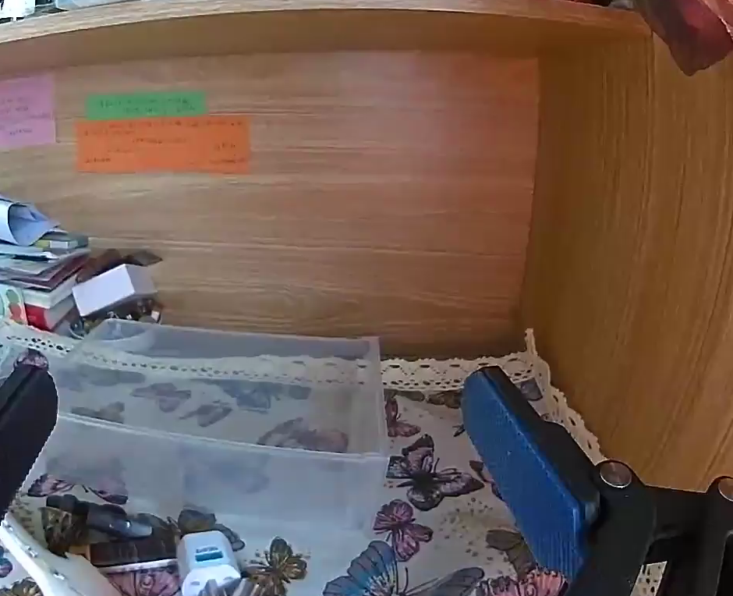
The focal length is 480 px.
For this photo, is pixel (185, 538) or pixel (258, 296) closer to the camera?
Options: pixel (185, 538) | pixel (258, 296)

pixel (185, 538)

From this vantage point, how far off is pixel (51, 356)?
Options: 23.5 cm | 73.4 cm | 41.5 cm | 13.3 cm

41.5 cm

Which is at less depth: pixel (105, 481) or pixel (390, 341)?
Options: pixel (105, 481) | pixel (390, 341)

pixel (105, 481)

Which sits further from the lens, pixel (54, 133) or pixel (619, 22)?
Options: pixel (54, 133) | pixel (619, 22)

pixel (54, 133)

